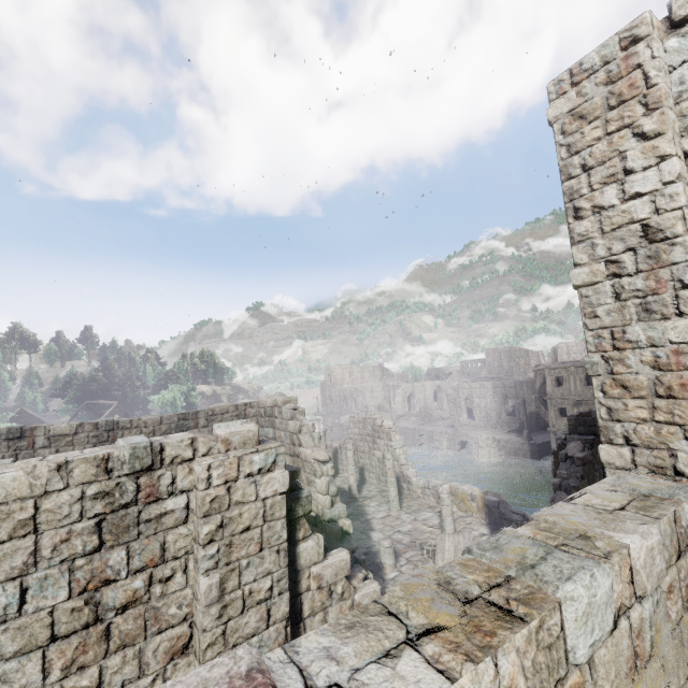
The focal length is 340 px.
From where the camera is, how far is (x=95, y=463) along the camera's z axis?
428cm

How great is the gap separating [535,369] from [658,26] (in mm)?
34669

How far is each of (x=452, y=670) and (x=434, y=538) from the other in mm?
16325

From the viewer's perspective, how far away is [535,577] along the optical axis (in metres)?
2.43

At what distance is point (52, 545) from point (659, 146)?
8840mm

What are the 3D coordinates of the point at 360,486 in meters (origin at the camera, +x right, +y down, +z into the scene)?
(1.15, 9.81, 23.69)

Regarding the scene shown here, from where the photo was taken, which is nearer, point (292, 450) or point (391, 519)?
point (292, 450)

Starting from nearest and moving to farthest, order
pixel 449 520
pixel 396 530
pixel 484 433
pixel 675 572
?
pixel 675 572 → pixel 449 520 → pixel 396 530 → pixel 484 433

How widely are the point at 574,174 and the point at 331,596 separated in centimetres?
789

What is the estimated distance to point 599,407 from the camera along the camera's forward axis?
5.04 meters

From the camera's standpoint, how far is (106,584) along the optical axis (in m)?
4.21

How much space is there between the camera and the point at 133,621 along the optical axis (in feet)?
14.2

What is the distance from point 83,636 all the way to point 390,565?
38.5 feet

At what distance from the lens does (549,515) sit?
3275 millimetres

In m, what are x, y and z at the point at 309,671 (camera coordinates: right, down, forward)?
(-0.18, 1.72, 1.81)

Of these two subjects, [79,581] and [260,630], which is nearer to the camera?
[79,581]

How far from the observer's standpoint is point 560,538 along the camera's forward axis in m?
3.04

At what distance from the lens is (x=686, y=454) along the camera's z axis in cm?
426

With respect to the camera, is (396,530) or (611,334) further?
(396,530)

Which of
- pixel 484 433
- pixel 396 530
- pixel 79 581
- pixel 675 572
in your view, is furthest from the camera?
pixel 484 433

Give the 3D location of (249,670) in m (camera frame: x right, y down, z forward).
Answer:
(-0.49, 1.70, 1.79)

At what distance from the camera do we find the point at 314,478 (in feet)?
37.6

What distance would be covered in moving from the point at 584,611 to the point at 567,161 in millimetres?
5769
